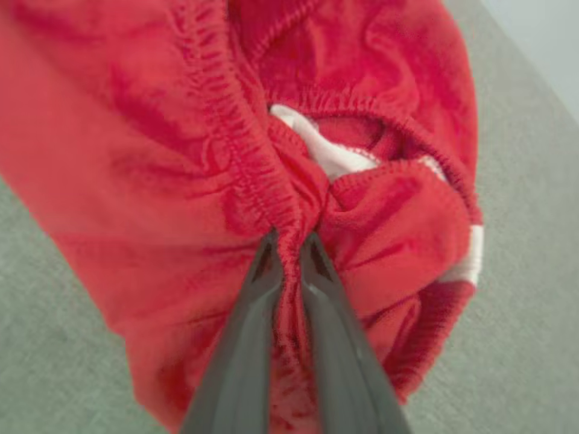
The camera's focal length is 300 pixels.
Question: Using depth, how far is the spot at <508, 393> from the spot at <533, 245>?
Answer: ~3.3 in.

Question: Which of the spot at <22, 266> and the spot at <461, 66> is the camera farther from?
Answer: The spot at <461, 66>.

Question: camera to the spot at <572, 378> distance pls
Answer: ~6.1 in.

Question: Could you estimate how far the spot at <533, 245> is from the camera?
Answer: ~6.5 in.

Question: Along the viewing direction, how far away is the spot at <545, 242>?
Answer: ~6.7 in.

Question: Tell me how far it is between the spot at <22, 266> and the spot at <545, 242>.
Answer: ~10.1 in.

